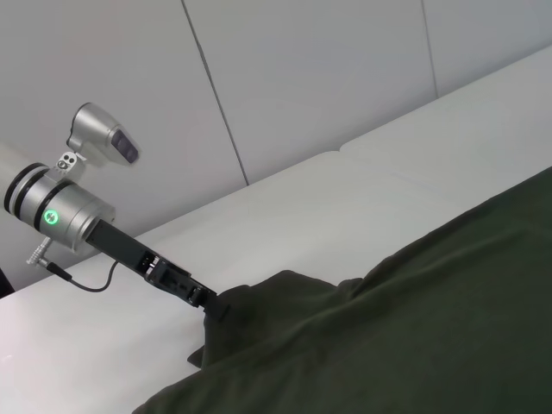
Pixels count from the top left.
Tell me how far into the scene the grey wall near (x=302, y=70) sits, measured from the camera.
A. 21 in
B. 32 in
C. 50 in
-> B
Tell me how far into the scene the spot at pixel (x=393, y=102) sits, measured from the camera.
A. 69 in
B. 36 in
C. 135 in
D. 261 in
-> B
Tell me how far into the scene the spot at pixel (x=297, y=97) sits, measured from the camera.
A. 285 in
B. 139 in
C. 33 in
D. 68 in
-> C
Tell me how far into the scene the spot at pixel (x=231, y=348) sits, measured from the camera.
A. 19 in
B. 32 in
C. 52 in
-> A
Tell me how far into the scene the spot at pixel (x=272, y=139) sits, measured from the camera.
A. 21 in
B. 33 in
-> B
Tell me how far into the scene the spot at pixel (x=171, y=254) sits, measured from the camera.
A. 13 in
B. 6 in
C. 28 in
-> C
i need the depth for the spot at pixel (x=211, y=388)
A. 18 in
B. 6 in
C. 11 in
-> A
